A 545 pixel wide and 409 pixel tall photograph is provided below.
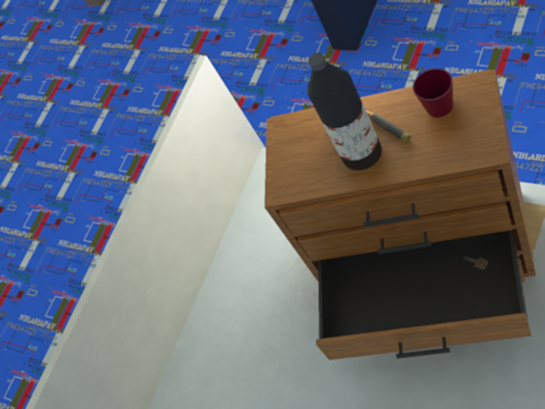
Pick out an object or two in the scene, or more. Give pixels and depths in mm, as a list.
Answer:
- cup (434, 89): 1735 mm

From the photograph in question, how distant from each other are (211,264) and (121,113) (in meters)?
1.706

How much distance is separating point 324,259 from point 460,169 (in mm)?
494

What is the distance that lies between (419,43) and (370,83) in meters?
0.266

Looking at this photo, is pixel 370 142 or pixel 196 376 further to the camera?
pixel 196 376

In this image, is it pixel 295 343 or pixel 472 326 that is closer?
pixel 472 326

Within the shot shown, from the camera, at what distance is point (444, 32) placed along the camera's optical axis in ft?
11.272

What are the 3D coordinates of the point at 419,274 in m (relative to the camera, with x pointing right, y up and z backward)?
(0.349, -0.167, -1.966)

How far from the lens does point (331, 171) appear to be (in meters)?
1.752

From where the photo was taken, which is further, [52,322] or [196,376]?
[52,322]

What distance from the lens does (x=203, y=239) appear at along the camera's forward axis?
2.323 metres

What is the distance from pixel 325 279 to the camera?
1.995 m

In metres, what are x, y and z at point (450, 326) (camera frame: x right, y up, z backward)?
(0.379, -0.261, -1.767)

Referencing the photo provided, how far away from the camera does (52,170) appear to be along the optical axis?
385.4 cm

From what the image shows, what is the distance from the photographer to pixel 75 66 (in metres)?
4.183

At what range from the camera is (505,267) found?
189.9cm

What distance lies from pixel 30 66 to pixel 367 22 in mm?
1819

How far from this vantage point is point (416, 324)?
190.5 centimetres
